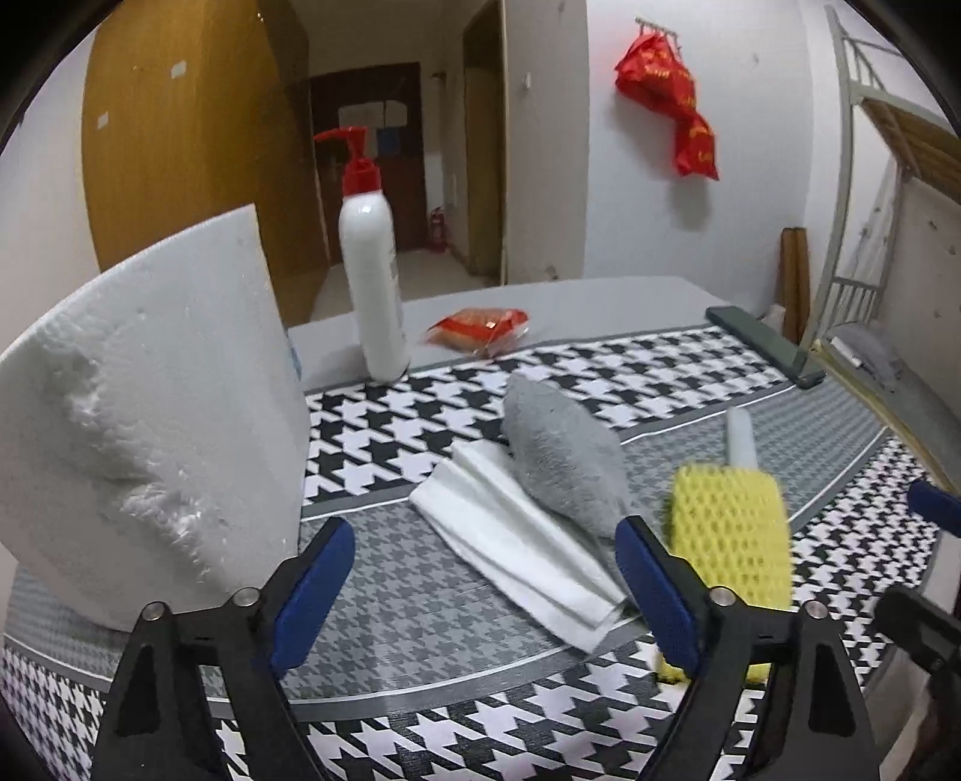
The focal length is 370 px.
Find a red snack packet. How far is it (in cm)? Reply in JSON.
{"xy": [478, 331], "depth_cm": 30.9}
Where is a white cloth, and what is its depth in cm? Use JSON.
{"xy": [545, 565], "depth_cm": 16.0}
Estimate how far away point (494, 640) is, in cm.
13.9
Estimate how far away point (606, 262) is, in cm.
125.8
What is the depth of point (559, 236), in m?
1.35
